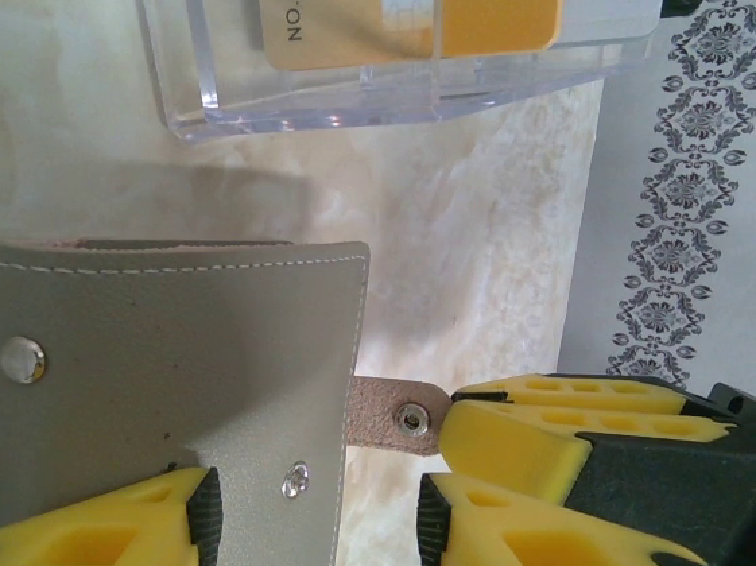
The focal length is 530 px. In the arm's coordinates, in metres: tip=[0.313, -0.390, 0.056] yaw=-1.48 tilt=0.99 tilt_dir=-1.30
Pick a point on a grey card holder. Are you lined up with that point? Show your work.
Grey card holder: at (194, 355)
Where the gripper would land, going straight down: (245, 463)
Offset right in the picture ≈ -0.009 m
Offset up in the picture ≈ 0.026 m
Picture right, in the arm's axes = (cos(yaw), sin(yaw)) = (cos(-1.48), sin(-1.48)) = (0.091, -0.996)
Picture up, in the arm's axes = (-sin(yaw), cos(yaw)) = (0.996, 0.091)
Move = offset right · picture right + offset up · picture up = -0.009 · (0.091, -0.996) + 0.026 · (0.996, 0.091) = (0.025, 0.011) m
Goal = tip + move = (0.313, -0.390) + (0.025, 0.011) = (0.338, -0.379) m
Length of the move = √(0.025² + 0.011²) = 0.027 m
Lined up (within 0.02 m)? 0.027 ≥ 0.02, so no
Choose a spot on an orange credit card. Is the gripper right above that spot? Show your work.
Orange credit card: at (322, 20)
Where the gripper would land, going straight down: (245, 463)
Offset right in the picture ≈ 0.028 m
Offset up in the picture ≈ 0.082 m
Picture right, in the arm's axes = (cos(yaw), sin(yaw)) = (cos(-1.48), sin(-1.48)) = (0.091, -0.996)
Picture up, in the arm's axes = (-sin(yaw), cos(yaw)) = (0.996, 0.091)
Move = offset right · picture right + offset up · picture up = 0.028 · (0.091, -0.996) + 0.082 · (0.996, 0.091) = (0.084, -0.020) m
Goal = tip + move = (0.313, -0.390) + (0.084, -0.020) = (0.397, -0.410) m
Length of the move = √(0.084² + (-0.020)²) = 0.086 m
Lined up (within 0.02 m)? 0.086 ≥ 0.02, so no
